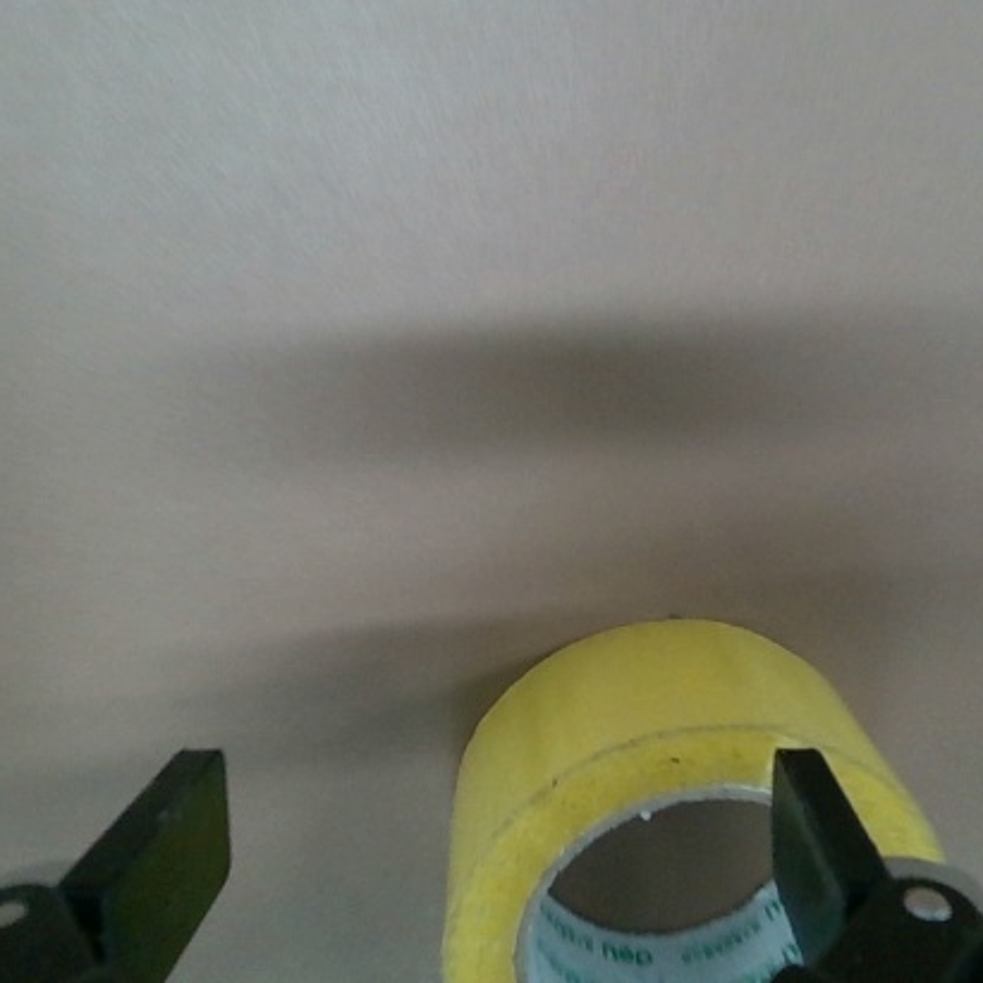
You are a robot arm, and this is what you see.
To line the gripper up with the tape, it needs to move 0.027 m to the right.
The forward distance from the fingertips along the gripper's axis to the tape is 0.023 m.
